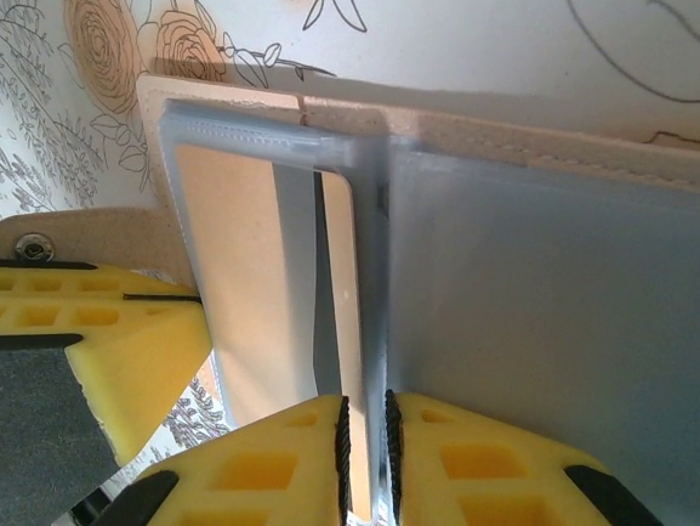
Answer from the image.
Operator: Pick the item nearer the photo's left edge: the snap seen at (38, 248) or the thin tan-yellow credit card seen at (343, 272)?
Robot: the snap
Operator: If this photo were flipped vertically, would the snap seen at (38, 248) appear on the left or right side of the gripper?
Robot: left
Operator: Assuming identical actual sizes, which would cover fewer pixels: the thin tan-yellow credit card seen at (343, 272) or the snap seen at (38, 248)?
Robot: the snap
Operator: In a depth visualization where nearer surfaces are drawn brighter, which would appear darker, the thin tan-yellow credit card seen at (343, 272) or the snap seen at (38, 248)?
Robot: the snap
